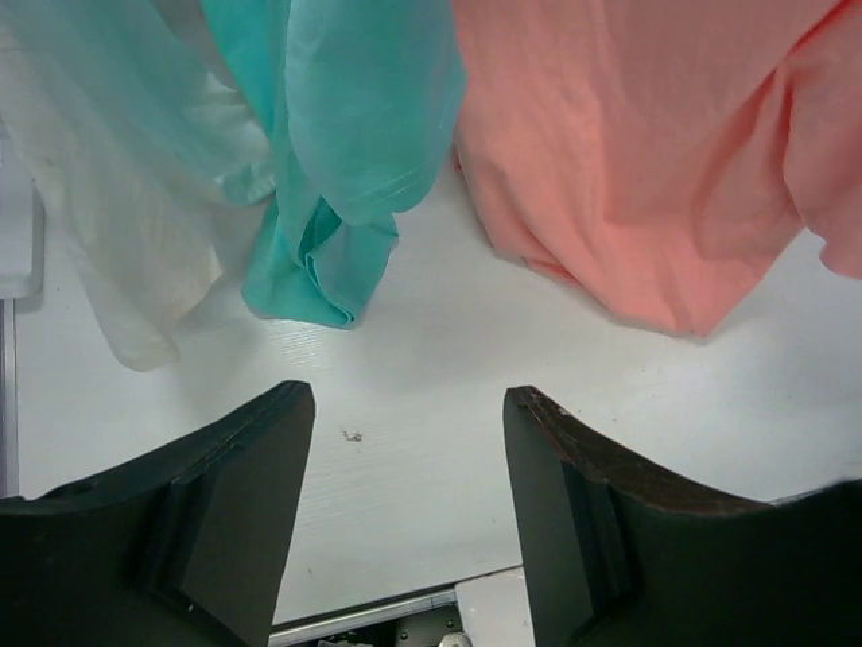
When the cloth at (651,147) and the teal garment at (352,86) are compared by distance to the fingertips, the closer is the teal garment.
